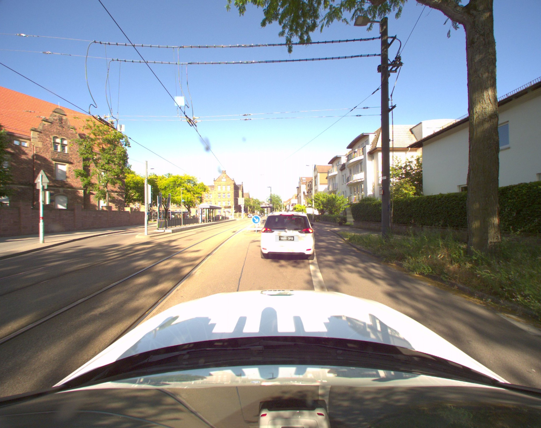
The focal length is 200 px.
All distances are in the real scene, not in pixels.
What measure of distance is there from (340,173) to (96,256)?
3300cm

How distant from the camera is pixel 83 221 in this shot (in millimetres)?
21258

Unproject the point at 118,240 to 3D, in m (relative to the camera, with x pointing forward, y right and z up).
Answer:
(12.63, -9.71, -1.73)

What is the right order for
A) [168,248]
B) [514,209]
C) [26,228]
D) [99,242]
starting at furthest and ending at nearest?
[26,228] → [99,242] → [168,248] → [514,209]

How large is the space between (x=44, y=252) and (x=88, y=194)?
3254 centimetres

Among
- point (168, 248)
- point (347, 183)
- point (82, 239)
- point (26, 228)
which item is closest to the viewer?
point (168, 248)

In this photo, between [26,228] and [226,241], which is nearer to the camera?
[226,241]

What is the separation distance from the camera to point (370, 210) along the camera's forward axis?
15.6 metres

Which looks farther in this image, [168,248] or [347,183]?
[347,183]

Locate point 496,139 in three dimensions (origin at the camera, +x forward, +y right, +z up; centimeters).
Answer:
(442, 486, 158)

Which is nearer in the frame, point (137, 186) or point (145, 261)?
point (145, 261)

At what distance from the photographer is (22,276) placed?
18.0 feet

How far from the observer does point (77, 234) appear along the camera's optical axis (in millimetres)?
16427

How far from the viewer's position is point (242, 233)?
51.5 feet

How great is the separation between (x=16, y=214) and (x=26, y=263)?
1342cm

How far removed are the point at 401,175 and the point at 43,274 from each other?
23712 millimetres

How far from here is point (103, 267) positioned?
6220 mm

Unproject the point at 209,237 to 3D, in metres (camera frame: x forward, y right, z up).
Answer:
(14.23, -4.58, -1.68)

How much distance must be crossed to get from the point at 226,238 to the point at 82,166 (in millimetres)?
32156

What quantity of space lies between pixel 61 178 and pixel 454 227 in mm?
45402

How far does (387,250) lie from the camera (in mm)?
6662

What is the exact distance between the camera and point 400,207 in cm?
1225

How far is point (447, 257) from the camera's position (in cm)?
502
